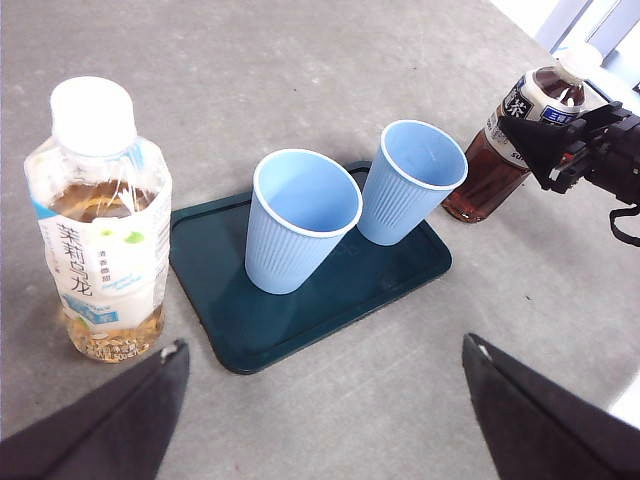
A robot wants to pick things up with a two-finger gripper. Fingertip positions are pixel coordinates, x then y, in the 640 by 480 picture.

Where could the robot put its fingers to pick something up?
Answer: [[6, 153], [188, 148]]

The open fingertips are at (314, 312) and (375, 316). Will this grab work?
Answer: No

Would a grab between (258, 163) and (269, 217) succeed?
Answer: No

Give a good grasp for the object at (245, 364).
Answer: [[244, 188], [337, 256]]

